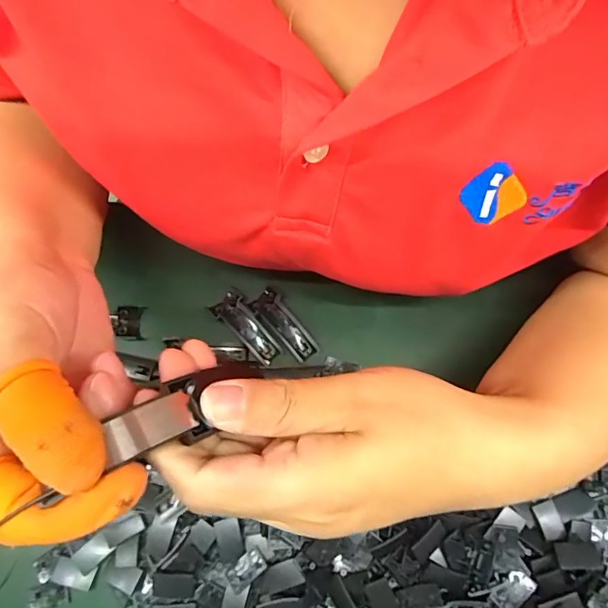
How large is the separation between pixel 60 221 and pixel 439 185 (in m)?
0.181

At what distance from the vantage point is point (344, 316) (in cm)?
35.4

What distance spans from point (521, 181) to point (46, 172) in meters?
0.231

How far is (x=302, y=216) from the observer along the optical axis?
23.3 centimetres

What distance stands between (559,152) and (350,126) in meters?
0.081

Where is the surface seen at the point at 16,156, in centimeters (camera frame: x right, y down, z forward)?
(-14.4, -7.4, 23.8)

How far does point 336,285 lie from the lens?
35.9 centimetres

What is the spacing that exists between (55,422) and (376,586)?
0.233m

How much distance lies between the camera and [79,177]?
27.8 cm

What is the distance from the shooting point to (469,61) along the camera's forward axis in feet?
0.508

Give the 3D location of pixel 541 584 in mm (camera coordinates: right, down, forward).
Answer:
(144, 171, 288)

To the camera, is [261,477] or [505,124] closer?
[261,477]

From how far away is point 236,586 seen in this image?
0.292m

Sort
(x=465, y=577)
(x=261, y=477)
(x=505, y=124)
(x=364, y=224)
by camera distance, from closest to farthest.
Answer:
(x=261, y=477) < (x=505, y=124) < (x=364, y=224) < (x=465, y=577)

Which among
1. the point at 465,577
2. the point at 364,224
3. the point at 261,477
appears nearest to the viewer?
the point at 261,477

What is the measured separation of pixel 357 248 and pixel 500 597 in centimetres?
23.2

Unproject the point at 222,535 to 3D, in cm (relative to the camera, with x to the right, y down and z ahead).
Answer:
(-5.1, 14.6, 29.9)

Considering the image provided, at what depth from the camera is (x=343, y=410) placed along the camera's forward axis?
16.9 centimetres

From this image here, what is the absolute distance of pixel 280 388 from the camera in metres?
0.174

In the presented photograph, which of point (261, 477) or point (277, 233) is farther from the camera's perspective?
point (277, 233)

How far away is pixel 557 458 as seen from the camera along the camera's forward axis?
7.23 inches

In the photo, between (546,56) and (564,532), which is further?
(564,532)

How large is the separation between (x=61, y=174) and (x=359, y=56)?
17.2 cm
